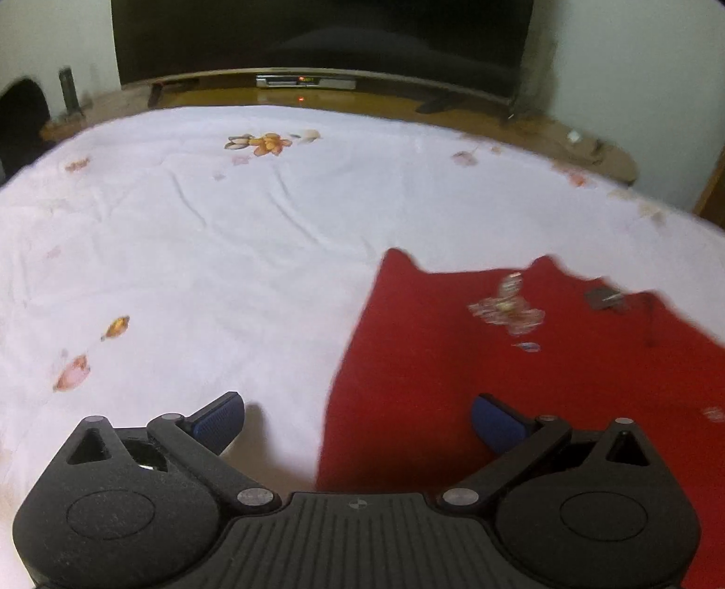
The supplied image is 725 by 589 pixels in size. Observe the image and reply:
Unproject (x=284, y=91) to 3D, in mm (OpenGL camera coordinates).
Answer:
(-211, 558, -830)

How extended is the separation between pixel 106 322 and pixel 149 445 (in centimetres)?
14.3

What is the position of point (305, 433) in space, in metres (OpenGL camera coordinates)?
(-0.026, -0.063, -0.150)

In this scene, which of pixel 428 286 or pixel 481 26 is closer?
pixel 428 286

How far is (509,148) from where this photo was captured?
423 millimetres

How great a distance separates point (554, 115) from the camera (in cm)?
92.9

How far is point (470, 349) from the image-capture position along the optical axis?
18.4cm

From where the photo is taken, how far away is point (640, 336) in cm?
20.4

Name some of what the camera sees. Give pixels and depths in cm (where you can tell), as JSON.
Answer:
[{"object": "white flowered bed sheet", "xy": [217, 246], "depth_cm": 23.1}, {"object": "grey tag", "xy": [604, 298], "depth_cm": 22.8}, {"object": "sparkly ornament", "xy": [506, 309], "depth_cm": 20.8}, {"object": "wooden stand", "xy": [568, 138], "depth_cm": 79.7}, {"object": "red knitted garment", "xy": [476, 386]}, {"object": "large dark television", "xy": [321, 25], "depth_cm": 68.3}]

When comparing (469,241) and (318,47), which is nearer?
(469,241)

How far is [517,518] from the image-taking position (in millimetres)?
50

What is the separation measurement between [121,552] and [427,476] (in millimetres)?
125

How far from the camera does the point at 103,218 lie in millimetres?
244

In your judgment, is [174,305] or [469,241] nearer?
[174,305]

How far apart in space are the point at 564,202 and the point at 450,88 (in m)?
0.586

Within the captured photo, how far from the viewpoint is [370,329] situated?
0.188m

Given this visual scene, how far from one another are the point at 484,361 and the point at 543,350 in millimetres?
42

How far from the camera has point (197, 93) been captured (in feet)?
2.720
